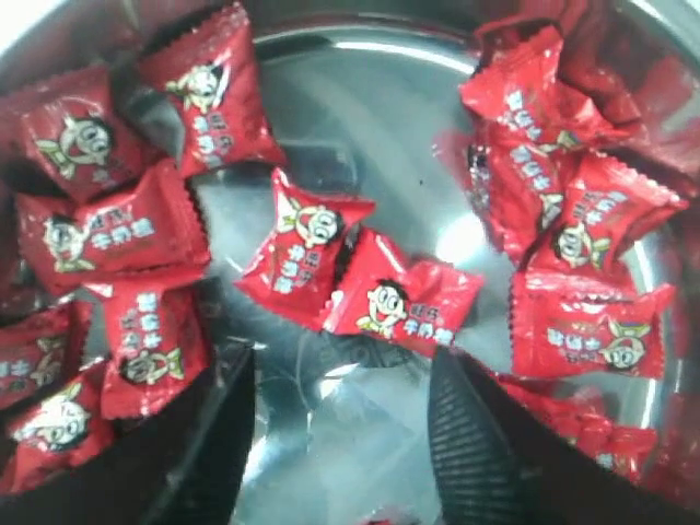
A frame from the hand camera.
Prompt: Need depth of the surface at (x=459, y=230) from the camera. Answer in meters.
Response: Looks like 0.158 m.

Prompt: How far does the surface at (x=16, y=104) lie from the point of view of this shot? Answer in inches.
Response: I'd estimate 4.5 in.

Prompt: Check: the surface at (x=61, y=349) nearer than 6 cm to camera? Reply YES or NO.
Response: NO

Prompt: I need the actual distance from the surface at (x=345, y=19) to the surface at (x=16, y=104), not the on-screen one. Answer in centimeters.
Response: About 7.9 cm apart.

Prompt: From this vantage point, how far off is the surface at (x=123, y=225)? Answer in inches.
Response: Maybe 5.3 in.

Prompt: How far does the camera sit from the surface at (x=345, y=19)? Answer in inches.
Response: Roughly 5.6 in from the viewpoint.

